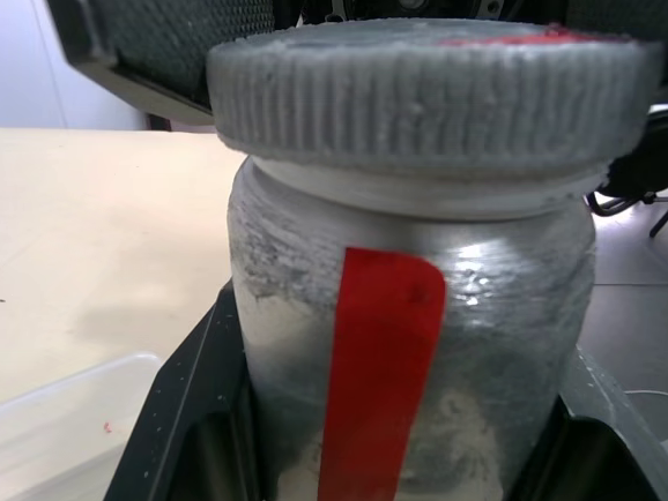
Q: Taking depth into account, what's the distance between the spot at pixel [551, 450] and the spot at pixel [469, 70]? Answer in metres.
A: 0.050 metres
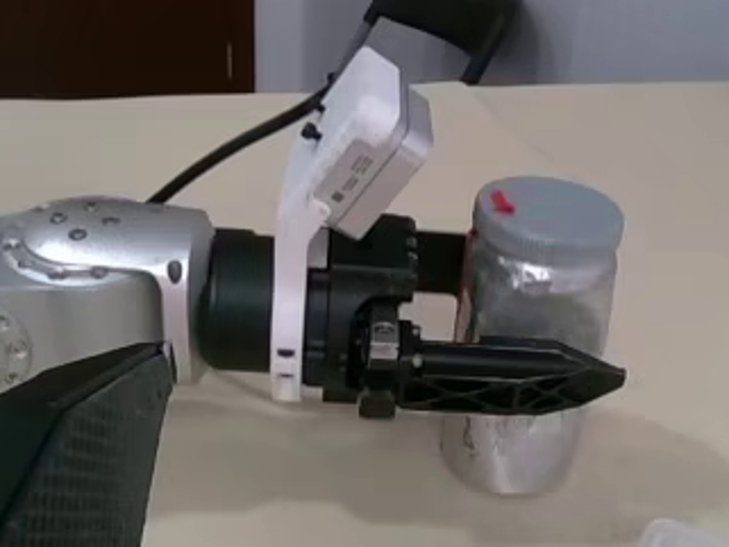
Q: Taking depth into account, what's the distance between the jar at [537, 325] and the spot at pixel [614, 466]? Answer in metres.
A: 0.090 metres
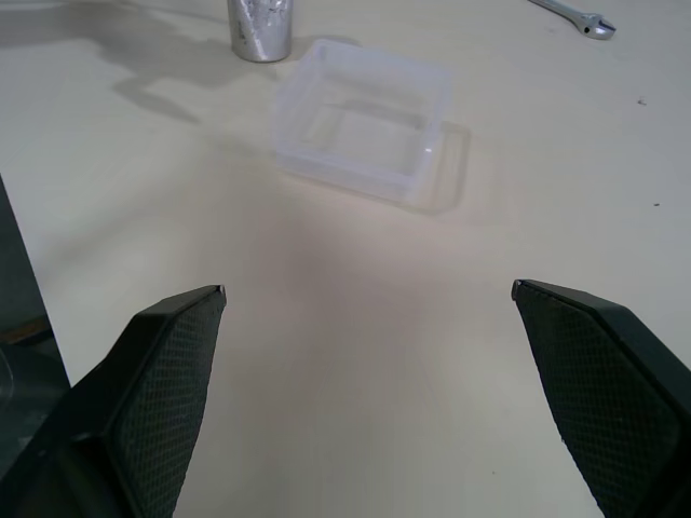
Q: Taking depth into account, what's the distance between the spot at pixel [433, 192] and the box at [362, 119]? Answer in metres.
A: 0.089 metres
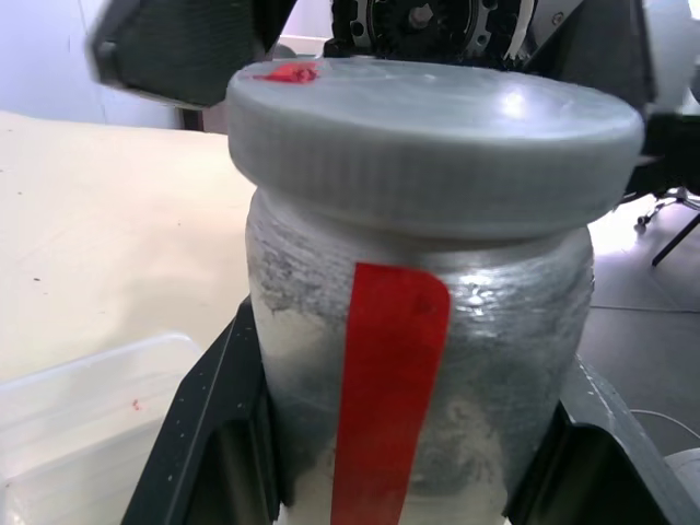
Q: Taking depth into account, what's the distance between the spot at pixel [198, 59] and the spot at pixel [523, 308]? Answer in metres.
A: 0.065 metres
